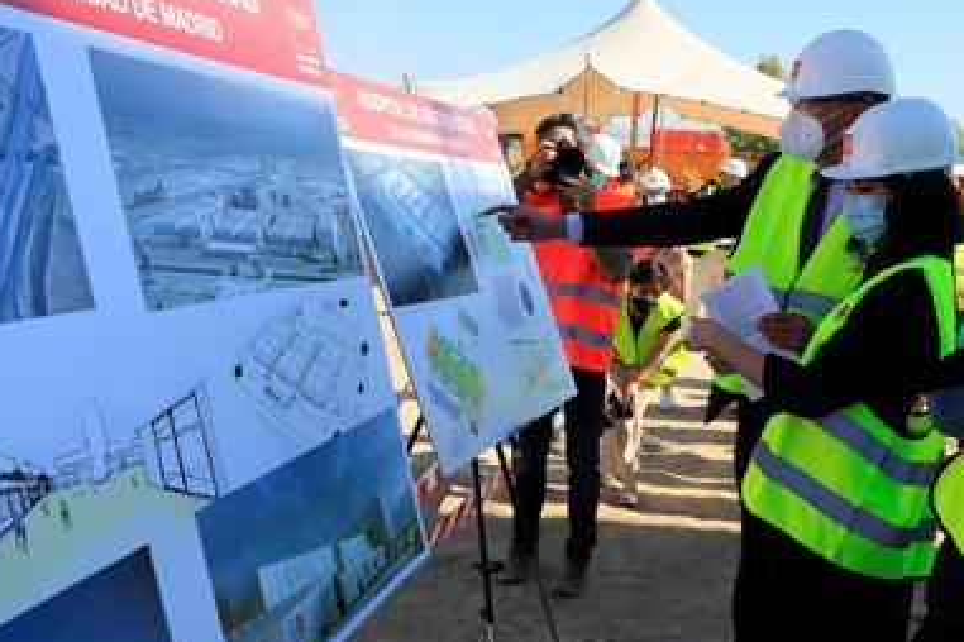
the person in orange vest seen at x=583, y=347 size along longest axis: 167 centimeters
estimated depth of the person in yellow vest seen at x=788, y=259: 313 centimeters
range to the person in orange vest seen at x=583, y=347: 445 centimeters
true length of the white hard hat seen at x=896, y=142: 28 centimeters
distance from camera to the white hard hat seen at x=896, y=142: 265 centimeters
